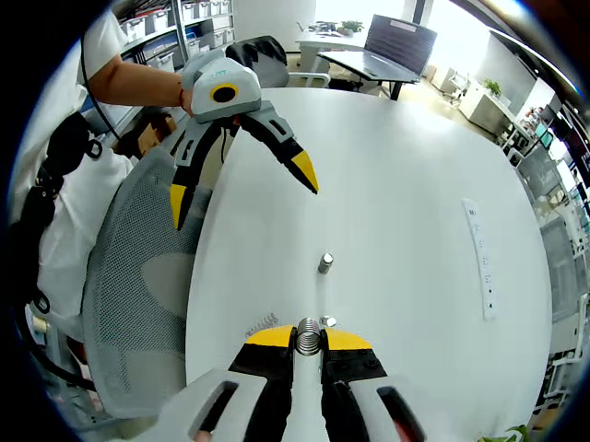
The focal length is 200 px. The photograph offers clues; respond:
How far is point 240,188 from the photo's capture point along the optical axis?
1.160 ft

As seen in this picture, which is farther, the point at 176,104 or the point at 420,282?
the point at 420,282

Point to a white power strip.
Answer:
[481,258]

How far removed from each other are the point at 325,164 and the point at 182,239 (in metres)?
0.317

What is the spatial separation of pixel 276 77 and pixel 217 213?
41.72 inches

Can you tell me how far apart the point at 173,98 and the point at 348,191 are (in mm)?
351

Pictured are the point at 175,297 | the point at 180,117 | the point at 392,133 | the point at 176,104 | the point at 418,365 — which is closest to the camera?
the point at 176,104

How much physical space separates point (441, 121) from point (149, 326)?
102.0 centimetres

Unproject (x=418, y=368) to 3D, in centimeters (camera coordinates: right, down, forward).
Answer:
(18.8, 22.2, 22.8)

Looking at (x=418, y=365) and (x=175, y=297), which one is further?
(x=175, y=297)

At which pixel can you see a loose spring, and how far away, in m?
[261, 324], 0.260 m

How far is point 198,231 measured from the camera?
1.114 feet

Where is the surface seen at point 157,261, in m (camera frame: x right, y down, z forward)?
(-0.246, 0.044, 0.257)

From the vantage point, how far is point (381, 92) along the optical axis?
65.71 inches

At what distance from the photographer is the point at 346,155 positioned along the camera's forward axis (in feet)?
1.301

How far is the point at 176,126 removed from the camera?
1.362 meters

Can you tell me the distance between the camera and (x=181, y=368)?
22.9 centimetres

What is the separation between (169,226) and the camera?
0.928ft

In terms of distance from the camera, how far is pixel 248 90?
150 mm
